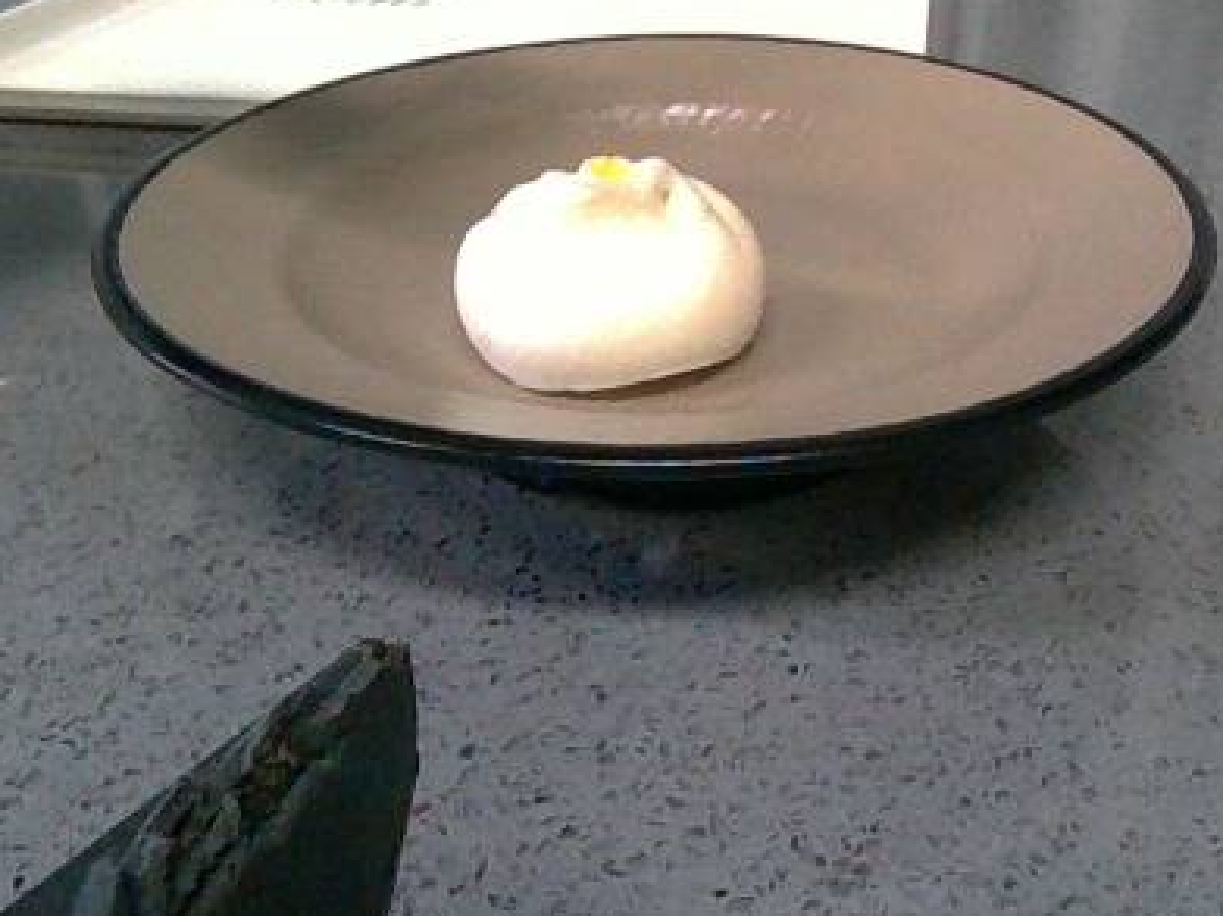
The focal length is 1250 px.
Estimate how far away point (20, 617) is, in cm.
21.4
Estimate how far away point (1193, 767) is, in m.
0.188
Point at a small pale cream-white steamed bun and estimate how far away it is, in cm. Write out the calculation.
Position in the image: (611, 276)
Opposite edges: (459, 303), (759, 242)
Span in the image = sqrt((759 - 459)**2 + (303 - 242)**2) = 306 px
Actual span ~ 5.7 cm
Distance from the camera = focal length * actual span / span in the image = 1250 * 5.7 / 306 = 23.3 cm
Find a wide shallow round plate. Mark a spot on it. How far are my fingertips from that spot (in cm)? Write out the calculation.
Where the fingertips would meet: at (890, 680), depth ~ 10.0 cm
Wide shallow round plate: at (996, 211), depth ~ 29.2 cm
Forward = object depth - fingertip depth = 29.2 - 10.0 = 19.2 cm
Right of the fingertips ~ 4.0 cm
Down from the fingertips ~ -6.7 cm
Distance = sqrt(forward**2 + right**2 + down**2) = sqrt(19.2**2 + 4.0**2 + (-6.7)**2) = 20.7 cm
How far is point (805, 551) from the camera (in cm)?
23.3
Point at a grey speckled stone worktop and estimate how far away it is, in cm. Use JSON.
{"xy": [1105, 701], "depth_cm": 20.0}
